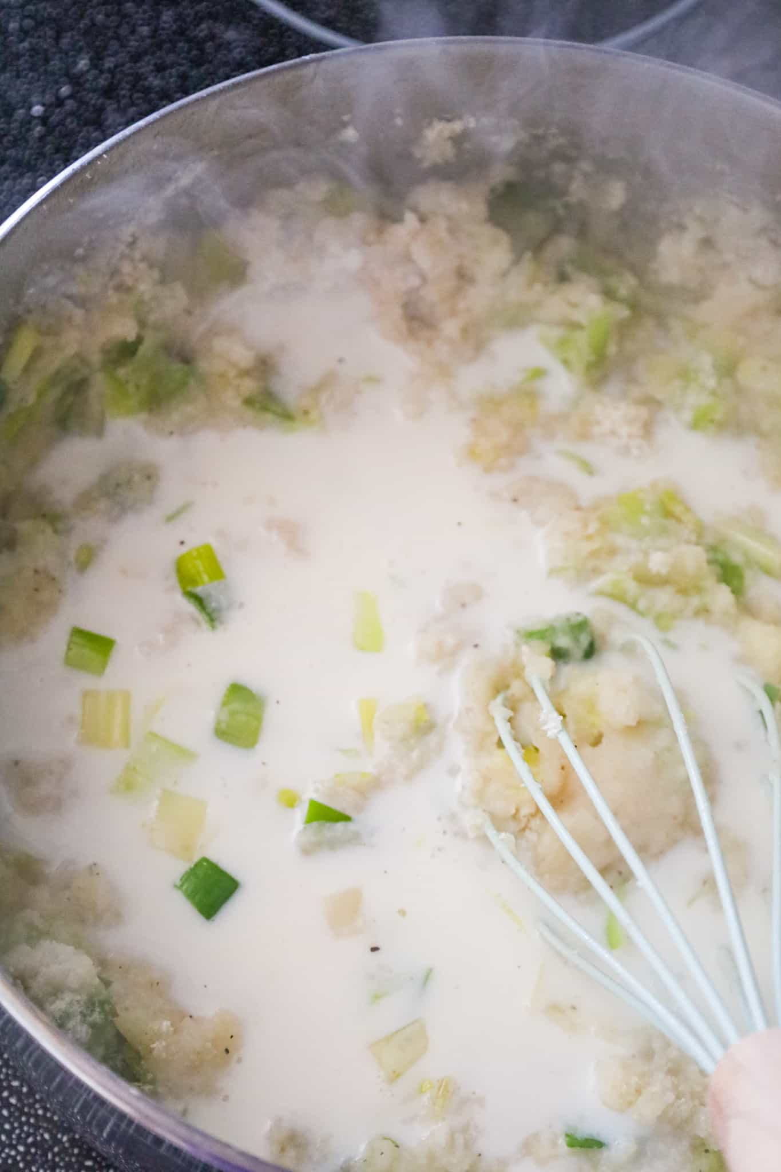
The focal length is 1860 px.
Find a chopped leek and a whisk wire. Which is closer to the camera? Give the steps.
Chopped leek: pixel (202, 581), depth ~ 47.2 cm
Whisk wire: pixel (710, 836), depth ~ 41.6 cm
Comparison: 41.6 < 47.2
Closer: whisk wire
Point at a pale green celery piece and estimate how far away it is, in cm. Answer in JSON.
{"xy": [142, 376], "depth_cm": 48.2}
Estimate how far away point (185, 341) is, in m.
0.491
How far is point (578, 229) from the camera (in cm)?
50.5
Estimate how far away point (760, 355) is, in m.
0.497
